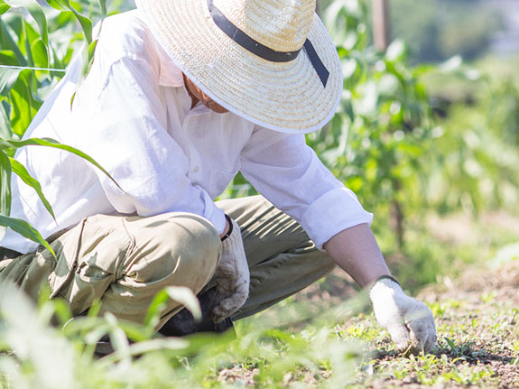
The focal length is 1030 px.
distance the white work glove at [230, 277] and the shirt cuff at [333, 215]
No need to be exact.
About 1 foot apart.
Looking at this photo, what's the depth of the shirt cuff at [333, 215]? No need to be exact.
Roughly 8 feet from the viewpoint.
How far is the white work glove at [230, 277] from me, looking through this camera? No need to be exact.
Roughly 7 feet from the viewpoint.
Estimate which is larger: the white work glove at [230, 277] or the shirt cuff at [333, 215].
That's the white work glove.
